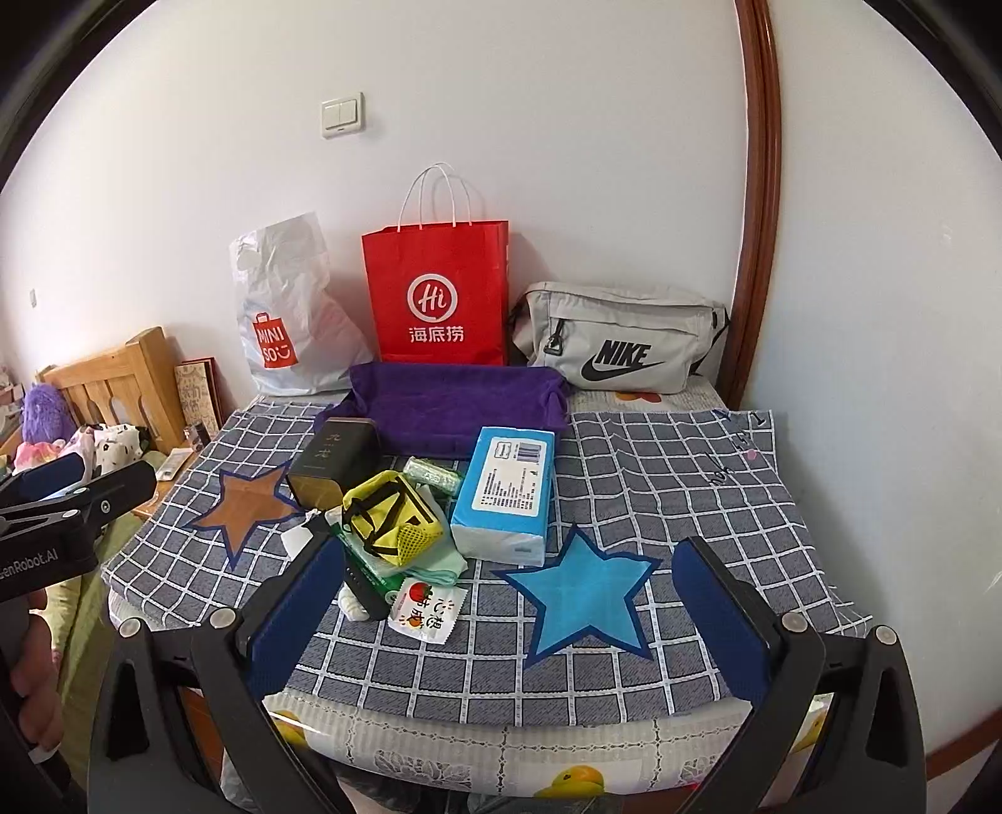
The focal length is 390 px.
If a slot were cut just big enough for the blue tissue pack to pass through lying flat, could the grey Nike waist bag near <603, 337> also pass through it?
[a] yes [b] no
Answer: [b]
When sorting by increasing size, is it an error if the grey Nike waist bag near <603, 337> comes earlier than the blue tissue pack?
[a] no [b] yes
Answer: [b]
